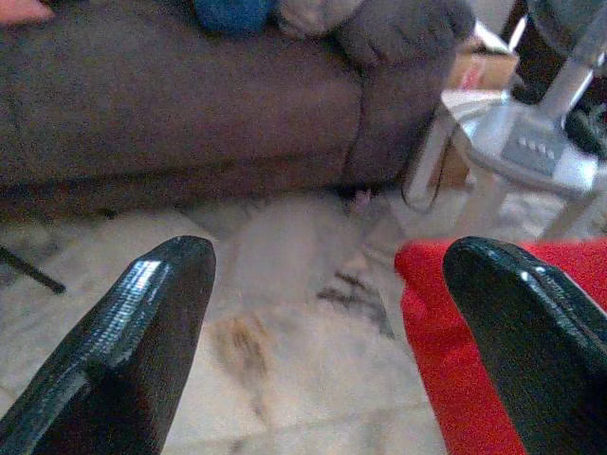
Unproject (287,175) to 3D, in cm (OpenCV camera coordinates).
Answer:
(-5.3, -13.1, 100.8)

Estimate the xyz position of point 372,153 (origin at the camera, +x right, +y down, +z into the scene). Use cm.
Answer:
(17.2, -19.2, 101.3)

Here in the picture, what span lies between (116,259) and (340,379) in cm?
61.5

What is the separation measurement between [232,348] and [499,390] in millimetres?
819

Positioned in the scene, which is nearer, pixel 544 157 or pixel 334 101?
pixel 544 157

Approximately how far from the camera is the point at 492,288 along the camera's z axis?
0.266 feet

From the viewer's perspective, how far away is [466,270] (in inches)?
3.67

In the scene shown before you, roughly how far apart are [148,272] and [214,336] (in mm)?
834

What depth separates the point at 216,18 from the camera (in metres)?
0.78

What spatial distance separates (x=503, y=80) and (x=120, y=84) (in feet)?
3.08

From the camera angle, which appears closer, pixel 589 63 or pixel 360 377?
pixel 589 63

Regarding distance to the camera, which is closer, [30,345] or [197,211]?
[30,345]

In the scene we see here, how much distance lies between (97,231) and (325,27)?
0.77 m

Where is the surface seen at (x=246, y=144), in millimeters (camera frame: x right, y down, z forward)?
(-139, -182, 856)

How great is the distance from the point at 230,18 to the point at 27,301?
77.3 cm

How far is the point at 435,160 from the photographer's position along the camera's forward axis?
3.509 ft

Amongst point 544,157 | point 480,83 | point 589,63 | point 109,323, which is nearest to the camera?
point 109,323

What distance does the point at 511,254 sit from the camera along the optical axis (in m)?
0.08

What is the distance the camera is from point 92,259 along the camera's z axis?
93.7cm

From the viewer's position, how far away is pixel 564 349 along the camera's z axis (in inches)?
2.39

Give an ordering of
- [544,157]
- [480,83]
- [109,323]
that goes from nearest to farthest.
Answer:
[109,323]
[544,157]
[480,83]

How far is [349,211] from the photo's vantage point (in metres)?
1.14

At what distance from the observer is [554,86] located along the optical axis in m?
0.77
